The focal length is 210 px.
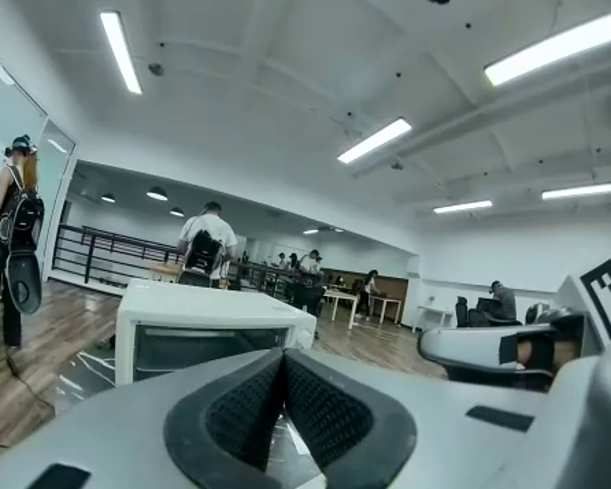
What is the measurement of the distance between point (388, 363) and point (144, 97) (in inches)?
230.65

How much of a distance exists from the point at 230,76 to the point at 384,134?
244.3 centimetres

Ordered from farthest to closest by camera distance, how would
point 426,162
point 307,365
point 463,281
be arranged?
point 463,281 > point 426,162 > point 307,365

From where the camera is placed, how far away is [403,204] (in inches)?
216.66

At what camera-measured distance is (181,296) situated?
1.271 ft

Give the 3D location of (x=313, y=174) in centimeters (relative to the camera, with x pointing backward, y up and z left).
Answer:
(-418.6, 143.9, -17.1)

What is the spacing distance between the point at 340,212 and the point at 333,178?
761 millimetres

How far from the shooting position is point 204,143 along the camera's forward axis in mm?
3183

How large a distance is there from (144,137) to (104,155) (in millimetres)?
775

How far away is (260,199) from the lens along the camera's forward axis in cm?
373.0

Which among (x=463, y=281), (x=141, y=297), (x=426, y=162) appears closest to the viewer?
(x=141, y=297)

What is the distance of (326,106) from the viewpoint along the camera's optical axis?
3081 mm

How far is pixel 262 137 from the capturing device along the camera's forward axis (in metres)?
3.627

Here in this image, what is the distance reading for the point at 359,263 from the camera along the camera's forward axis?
19.735ft

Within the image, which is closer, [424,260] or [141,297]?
[141,297]

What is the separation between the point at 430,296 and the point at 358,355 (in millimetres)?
3812

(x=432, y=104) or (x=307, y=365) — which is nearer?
(x=307, y=365)

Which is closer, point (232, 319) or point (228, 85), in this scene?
point (232, 319)

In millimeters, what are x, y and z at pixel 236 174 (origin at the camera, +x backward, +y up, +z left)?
(-3493, 1270, 1218)

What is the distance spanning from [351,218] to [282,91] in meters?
2.952

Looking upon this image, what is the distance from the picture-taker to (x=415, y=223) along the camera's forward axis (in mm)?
5862

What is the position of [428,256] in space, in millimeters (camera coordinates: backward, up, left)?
(-5828, -346, -3649)

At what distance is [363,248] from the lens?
6.052 metres
